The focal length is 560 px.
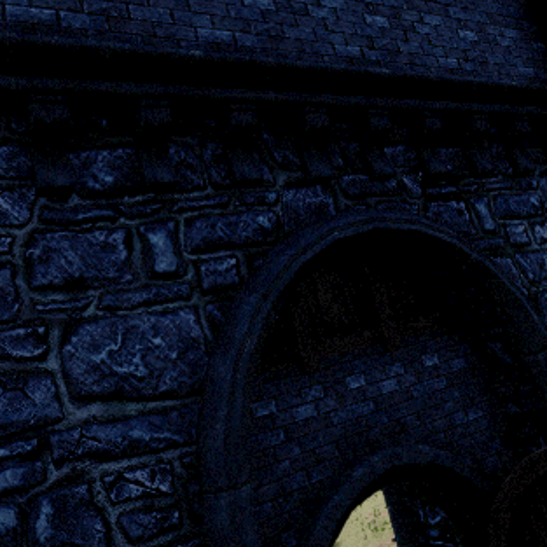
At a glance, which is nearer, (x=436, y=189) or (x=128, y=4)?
(x=128, y=4)

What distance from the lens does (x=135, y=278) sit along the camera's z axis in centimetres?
526

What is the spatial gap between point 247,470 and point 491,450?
448 cm

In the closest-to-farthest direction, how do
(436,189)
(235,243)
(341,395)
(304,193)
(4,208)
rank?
1. (4,208)
2. (235,243)
3. (304,193)
4. (341,395)
5. (436,189)

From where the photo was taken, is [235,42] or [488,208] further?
[488,208]

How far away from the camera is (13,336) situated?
183 inches

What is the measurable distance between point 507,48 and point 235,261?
20.5 feet

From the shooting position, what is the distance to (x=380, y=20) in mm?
7371

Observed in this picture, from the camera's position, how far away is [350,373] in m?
7.33

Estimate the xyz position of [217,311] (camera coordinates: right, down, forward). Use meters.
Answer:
(-0.55, 0.35, 5.58)

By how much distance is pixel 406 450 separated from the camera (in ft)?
23.3

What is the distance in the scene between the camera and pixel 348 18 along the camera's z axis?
706cm

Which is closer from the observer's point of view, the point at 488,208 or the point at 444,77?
the point at 444,77

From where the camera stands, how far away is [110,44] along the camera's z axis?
203 inches

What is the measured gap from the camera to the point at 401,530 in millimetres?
10509

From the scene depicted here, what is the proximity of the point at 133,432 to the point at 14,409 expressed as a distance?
0.97 m

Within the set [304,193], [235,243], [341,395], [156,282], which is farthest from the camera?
[341,395]

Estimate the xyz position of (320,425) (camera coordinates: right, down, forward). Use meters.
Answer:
(0.57, 1.77, 6.92)

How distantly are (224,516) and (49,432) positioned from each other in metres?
1.59

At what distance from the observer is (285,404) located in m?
6.77

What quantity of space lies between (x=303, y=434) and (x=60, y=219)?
12.1ft

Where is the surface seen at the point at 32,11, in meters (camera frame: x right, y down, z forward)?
(-2.22, -2.43, 4.92)

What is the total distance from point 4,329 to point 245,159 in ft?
9.62
